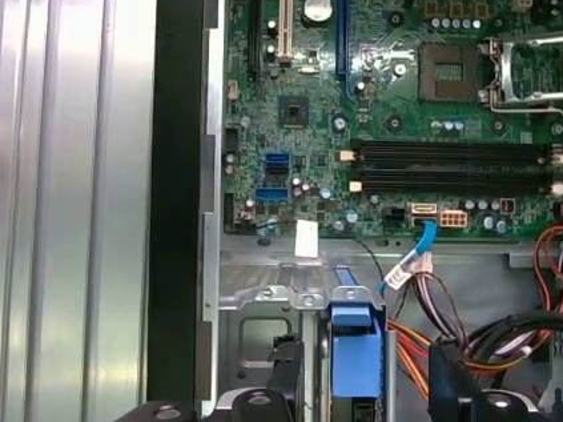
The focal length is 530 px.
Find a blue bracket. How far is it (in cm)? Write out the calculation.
Location: (354, 322)
Opposite edges: (356, 304), (356, 397)
Size in the image = 397 - 304 = 93 px
Physical size ≈ 4.1 cm
Distance = focal length * physical size / size in the image = 530 * 4.1 / 93 = 23.4 cm
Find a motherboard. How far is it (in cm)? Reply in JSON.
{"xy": [364, 132], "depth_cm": 37.4}
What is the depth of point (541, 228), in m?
0.376
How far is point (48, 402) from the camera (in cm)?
37.3
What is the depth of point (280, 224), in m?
0.368
